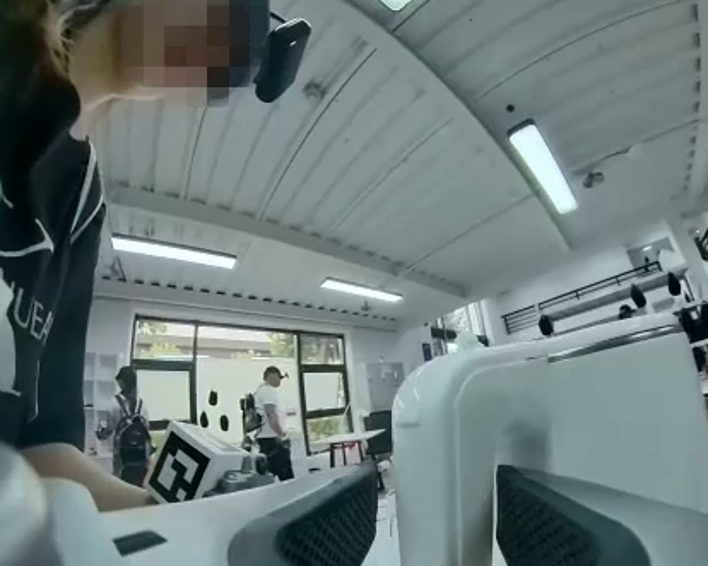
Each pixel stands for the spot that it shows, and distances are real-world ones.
Straight-line distance, pixel (235,329) to pixel (404,353): 10.1 feet.
Pixel (536,158) lies at roughly 4.9 feet from the camera.
The estimated depth of pixel (404,353) from the camera is 15.9 feet.
Seen from the camera, pixel (489,252) lies at a depth of 10.7 feet.
When pixel (276,306) and pixel (452,245) are compared by distance to the camera, the closer is pixel (452,245).
distance from pixel (359,324) to pixel (536,158) is roughly 13.6 feet
